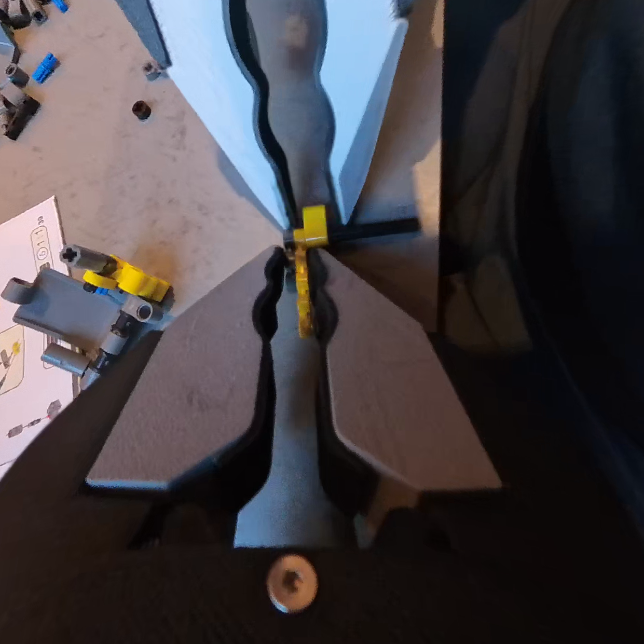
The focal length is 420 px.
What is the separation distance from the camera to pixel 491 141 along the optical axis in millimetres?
252

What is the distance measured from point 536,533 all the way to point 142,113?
7.96 inches

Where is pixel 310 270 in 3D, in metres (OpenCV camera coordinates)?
(-0.004, -0.016, 0.125)

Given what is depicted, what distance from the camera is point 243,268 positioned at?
11.6 centimetres

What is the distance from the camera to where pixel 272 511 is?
14.5 cm

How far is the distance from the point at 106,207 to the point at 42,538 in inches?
6.24

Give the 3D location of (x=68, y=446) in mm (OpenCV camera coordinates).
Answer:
(-43, 20, 69)

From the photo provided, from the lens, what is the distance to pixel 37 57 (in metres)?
0.203

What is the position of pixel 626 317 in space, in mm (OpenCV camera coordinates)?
(111, -3, 162)

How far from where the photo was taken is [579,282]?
0.184m

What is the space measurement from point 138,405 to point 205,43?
0.097 metres

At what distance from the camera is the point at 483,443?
7.4 centimetres

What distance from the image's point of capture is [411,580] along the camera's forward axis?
53mm

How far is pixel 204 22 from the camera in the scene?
10.5cm

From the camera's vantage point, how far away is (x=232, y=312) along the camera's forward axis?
100 millimetres
